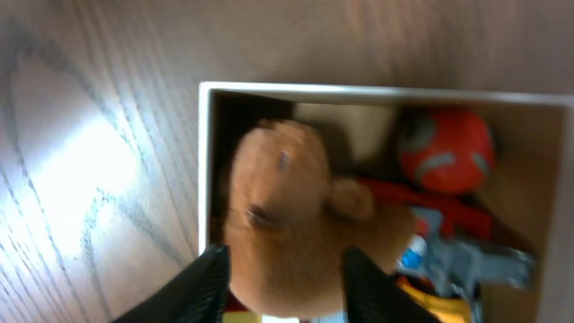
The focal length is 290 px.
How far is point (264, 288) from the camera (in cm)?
11.9
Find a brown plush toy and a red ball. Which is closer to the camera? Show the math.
Brown plush toy: pixel (303, 213), depth ≈ 12.9 cm
Red ball: pixel (445, 144), depth ≈ 17.4 cm
Compare the depths: 12.9 < 17.4
Closer to the camera: brown plush toy
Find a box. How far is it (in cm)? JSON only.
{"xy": [525, 193], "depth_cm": 16.5}
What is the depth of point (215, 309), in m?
0.090
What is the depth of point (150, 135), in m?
0.207
